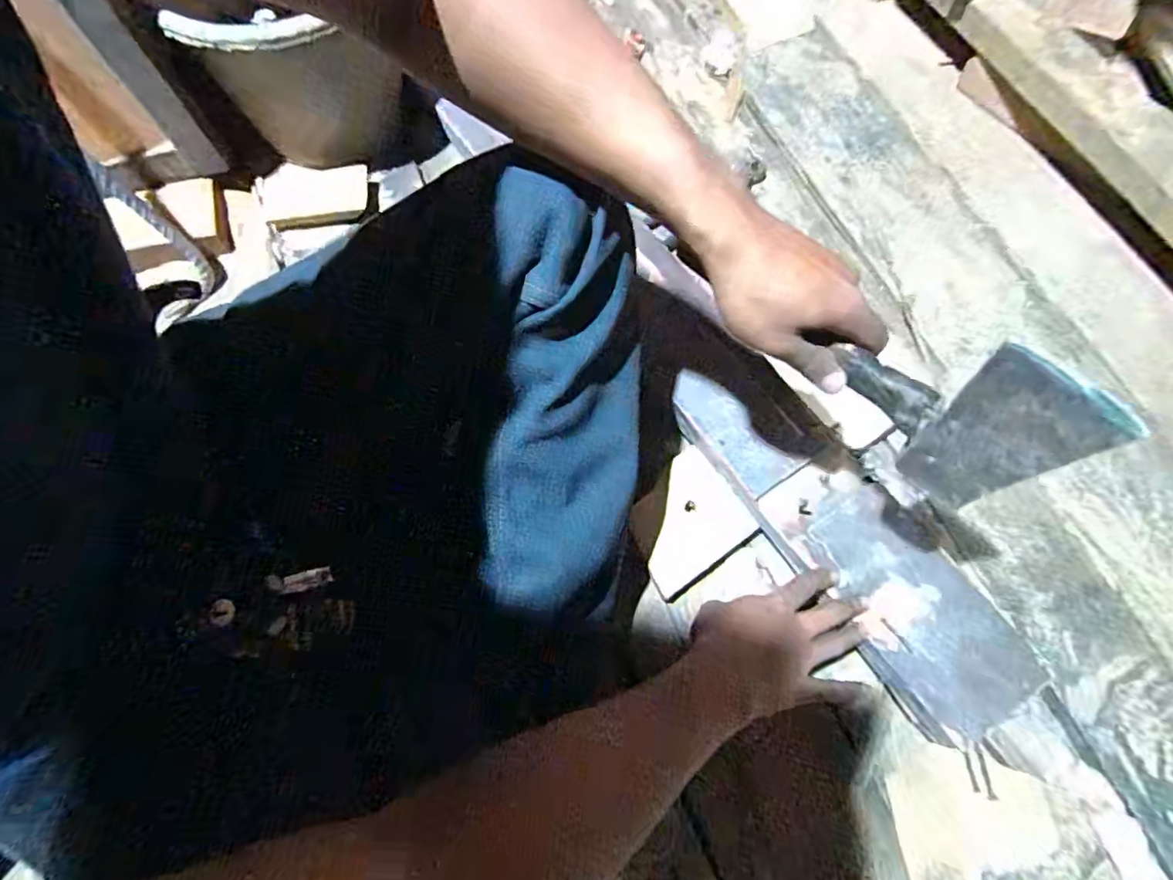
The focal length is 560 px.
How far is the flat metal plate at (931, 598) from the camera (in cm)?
48.0
